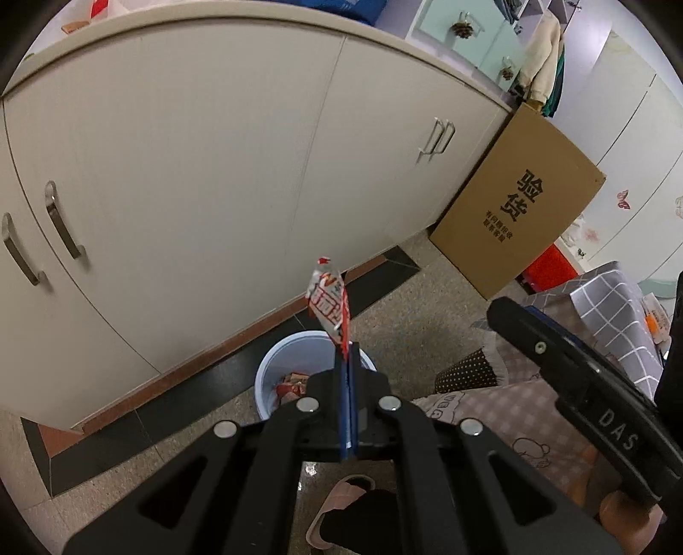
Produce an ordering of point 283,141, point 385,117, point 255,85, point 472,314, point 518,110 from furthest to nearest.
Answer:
point 472,314, point 518,110, point 385,117, point 283,141, point 255,85

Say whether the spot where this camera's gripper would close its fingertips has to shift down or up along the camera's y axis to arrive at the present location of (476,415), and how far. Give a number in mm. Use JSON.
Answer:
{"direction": "down", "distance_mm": 129}

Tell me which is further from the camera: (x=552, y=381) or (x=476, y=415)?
(x=476, y=415)

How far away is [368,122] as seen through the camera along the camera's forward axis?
14.70 inches

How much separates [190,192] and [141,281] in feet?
0.515

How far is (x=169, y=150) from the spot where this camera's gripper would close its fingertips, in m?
0.259

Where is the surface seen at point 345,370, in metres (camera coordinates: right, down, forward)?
(0.001, 0.034, 0.100)

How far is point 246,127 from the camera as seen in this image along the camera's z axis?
0.810ft

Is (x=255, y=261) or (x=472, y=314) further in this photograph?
(x=472, y=314)

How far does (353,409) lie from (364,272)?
3.084ft

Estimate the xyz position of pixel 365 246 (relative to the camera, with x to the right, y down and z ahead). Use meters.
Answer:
(0.072, -0.127, 0.837)

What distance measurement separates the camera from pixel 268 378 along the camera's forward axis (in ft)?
1.727

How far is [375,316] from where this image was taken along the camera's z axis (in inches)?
36.00

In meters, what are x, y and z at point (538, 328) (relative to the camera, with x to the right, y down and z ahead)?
(0.087, 0.019, 0.093)

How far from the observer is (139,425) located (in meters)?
0.483

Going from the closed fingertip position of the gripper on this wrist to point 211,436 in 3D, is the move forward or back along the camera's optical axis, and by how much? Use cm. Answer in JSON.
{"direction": "back", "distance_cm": 7.1}

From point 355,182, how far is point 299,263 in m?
0.235

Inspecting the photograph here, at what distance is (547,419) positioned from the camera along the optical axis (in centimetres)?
18.7

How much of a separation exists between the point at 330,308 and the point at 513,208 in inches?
42.43

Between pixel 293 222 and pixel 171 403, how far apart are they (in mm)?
591

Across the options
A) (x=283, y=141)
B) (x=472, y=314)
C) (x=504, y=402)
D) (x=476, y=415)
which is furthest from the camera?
(x=472, y=314)

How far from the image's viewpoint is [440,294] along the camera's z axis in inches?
42.13

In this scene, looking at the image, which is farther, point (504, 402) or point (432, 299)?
point (432, 299)

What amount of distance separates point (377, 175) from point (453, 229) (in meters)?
0.752

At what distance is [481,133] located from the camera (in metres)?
0.697

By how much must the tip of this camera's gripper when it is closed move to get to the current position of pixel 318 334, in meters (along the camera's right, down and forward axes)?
(-0.049, 0.063, 0.394)

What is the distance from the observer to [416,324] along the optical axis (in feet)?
3.110
